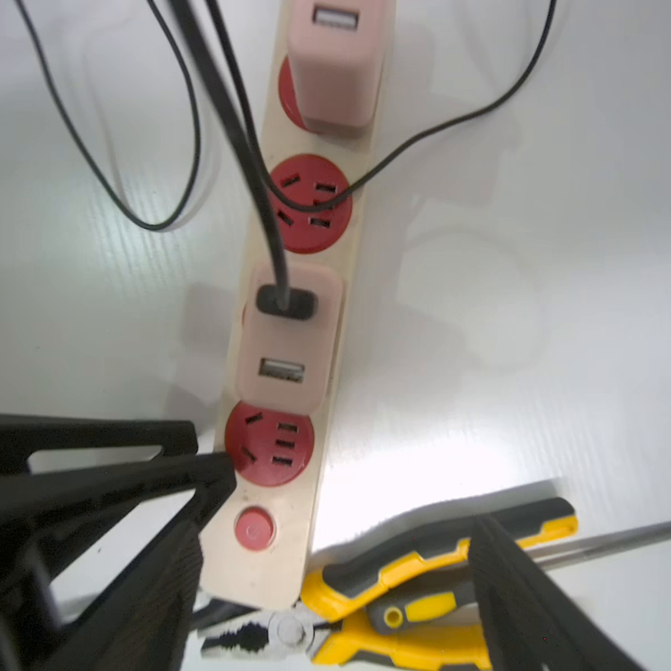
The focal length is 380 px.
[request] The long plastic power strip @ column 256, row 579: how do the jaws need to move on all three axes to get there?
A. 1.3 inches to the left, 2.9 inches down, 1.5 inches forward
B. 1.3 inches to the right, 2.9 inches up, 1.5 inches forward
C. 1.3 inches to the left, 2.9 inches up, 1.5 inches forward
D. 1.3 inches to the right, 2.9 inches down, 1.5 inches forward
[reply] A
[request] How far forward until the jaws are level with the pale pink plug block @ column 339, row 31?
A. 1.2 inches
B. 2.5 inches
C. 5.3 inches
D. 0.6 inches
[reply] B
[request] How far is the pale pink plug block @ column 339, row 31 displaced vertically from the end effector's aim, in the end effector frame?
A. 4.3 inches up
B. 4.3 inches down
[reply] A
